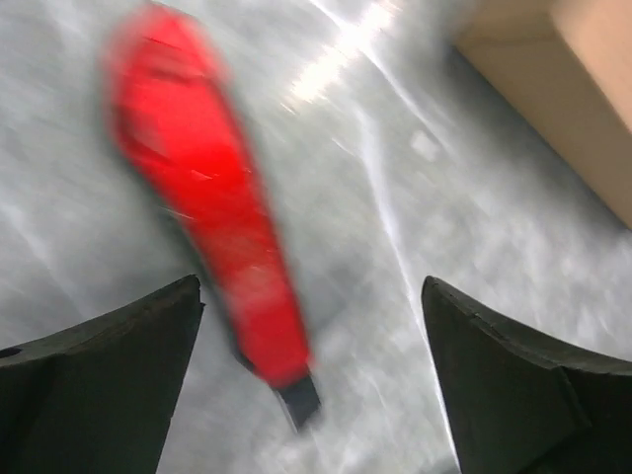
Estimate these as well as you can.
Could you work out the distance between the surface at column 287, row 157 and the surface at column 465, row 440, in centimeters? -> 11.1 cm
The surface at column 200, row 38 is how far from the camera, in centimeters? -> 12.9 cm
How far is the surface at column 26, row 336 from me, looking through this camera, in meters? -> 0.143 m
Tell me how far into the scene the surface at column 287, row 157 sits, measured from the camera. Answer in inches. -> 6.0 in
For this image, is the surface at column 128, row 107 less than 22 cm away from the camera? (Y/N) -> Y
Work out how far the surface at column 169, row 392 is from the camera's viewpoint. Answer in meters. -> 0.121 m
